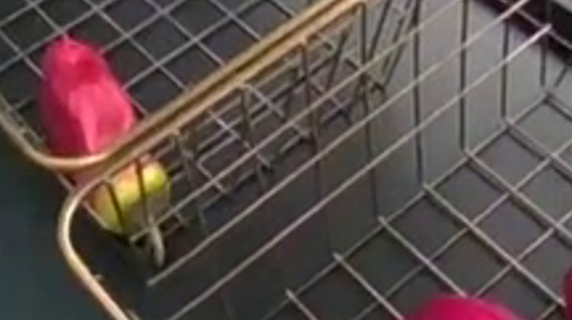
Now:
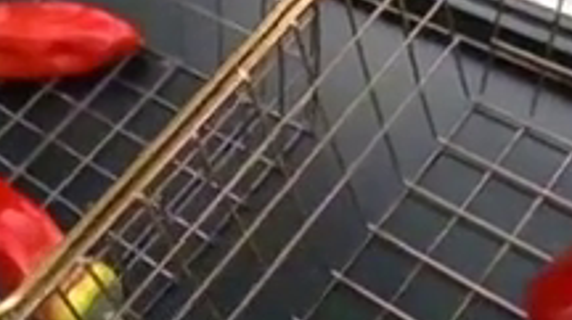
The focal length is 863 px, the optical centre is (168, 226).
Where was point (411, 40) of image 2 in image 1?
[503, 20]
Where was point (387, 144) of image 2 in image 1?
[460, 111]
